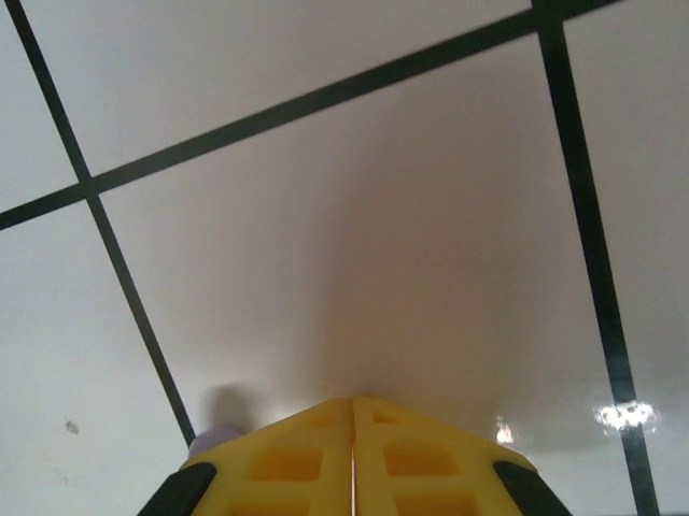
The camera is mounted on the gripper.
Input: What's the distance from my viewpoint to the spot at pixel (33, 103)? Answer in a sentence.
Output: I'd say 3.8 inches.
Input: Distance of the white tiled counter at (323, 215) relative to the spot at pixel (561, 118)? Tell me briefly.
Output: Straight line: 1.8 inches.
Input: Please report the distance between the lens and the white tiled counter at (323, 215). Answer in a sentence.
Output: It's roughly 3.4 inches from the lens.
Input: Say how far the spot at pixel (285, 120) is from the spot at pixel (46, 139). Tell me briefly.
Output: Somewhere around 2.3 inches.
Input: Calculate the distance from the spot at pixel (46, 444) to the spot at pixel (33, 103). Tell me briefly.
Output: Around 3.7 inches.
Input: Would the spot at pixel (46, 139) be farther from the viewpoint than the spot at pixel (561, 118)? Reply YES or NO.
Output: YES
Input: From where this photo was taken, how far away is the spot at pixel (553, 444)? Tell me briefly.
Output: Roughly 3.4 inches.
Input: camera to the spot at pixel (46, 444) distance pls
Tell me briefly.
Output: Estimated at 4.8 inches.
